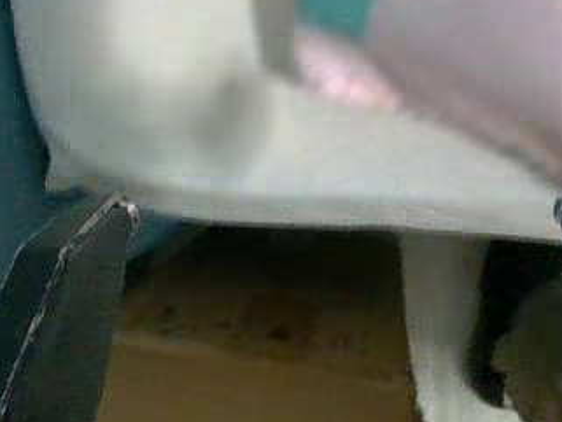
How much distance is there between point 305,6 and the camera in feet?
0.801

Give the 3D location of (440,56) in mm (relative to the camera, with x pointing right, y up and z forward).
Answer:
(49, 48, 216)

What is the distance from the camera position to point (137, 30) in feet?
0.917

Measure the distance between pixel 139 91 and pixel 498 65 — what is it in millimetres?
147

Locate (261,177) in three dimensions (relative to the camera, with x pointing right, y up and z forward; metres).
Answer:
(-0.008, 0.014, 0.284)

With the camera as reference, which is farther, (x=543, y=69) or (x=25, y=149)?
(x=25, y=149)

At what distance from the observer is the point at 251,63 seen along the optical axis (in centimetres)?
27.0

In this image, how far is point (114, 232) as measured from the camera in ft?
0.344

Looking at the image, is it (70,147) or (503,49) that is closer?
(503,49)

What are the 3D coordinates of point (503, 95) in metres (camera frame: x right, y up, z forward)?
(0.067, 0.035, 0.210)

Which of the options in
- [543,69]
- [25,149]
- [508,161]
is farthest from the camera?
[25,149]

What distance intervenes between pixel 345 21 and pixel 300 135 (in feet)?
0.177

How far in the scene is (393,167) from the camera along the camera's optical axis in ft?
0.870

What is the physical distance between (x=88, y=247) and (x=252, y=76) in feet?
0.617

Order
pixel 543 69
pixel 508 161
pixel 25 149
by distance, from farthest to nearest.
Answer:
pixel 25 149 > pixel 508 161 > pixel 543 69

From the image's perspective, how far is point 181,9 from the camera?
273mm

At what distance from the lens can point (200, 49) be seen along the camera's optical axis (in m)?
0.275

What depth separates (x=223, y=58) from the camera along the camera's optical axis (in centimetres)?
27.3

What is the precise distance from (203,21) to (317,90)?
53mm

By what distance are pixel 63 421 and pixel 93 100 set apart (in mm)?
227

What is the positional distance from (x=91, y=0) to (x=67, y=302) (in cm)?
22.3

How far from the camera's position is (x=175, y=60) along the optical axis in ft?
0.914
